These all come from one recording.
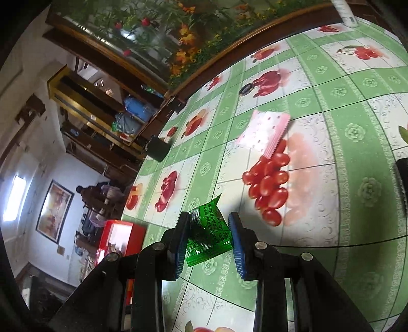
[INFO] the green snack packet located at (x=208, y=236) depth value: 0.111 meters
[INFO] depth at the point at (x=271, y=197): 0.133 meters
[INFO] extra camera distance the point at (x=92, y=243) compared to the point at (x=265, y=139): 2.947 meters
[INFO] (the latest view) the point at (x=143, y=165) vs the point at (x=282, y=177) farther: the point at (x=143, y=165)
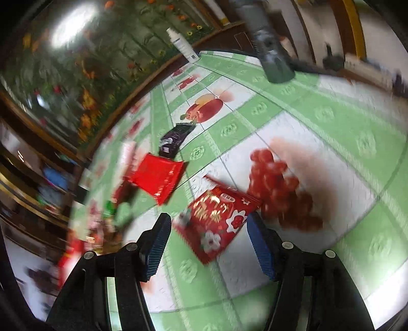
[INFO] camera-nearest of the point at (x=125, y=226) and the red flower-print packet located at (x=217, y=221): the red flower-print packet located at (x=217, y=221)
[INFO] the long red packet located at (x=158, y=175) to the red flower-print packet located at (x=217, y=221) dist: 0.110 meters
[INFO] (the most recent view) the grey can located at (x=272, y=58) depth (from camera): 0.146 meters
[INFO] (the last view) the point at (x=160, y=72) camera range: 1.004 meters
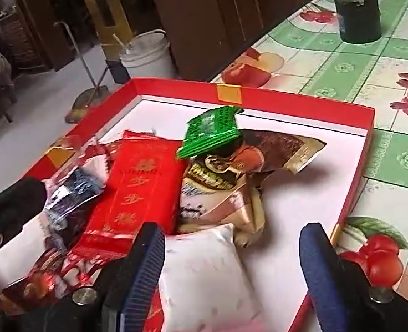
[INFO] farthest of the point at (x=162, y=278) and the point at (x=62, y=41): the point at (x=62, y=41)
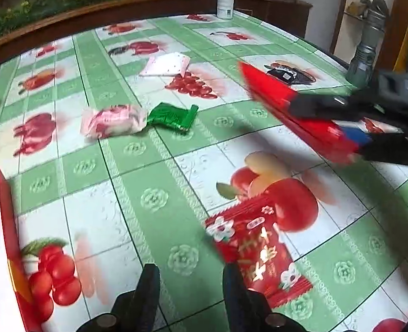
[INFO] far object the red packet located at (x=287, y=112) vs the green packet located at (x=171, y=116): the green packet
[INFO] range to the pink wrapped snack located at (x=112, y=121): 0.246 meters
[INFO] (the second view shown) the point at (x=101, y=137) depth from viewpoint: 1.150 meters
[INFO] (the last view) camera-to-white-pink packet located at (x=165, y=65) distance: 0.358 meters
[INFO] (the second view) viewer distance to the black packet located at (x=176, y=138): 0.220 meters
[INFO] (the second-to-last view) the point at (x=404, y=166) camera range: 0.221 meters
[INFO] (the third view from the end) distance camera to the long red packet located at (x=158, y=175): 0.202 meters
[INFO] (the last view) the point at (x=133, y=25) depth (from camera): 0.594 meters
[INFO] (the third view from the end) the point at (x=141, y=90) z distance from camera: 1.048 meters
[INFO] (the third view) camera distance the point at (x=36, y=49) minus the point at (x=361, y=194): 3.129 meters
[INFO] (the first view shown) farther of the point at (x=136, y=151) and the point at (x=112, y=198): the point at (x=112, y=198)
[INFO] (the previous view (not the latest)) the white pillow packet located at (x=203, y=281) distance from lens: 0.158 meters
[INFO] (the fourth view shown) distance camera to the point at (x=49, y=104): 0.319 meters
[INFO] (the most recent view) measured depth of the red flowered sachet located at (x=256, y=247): 0.148 meters
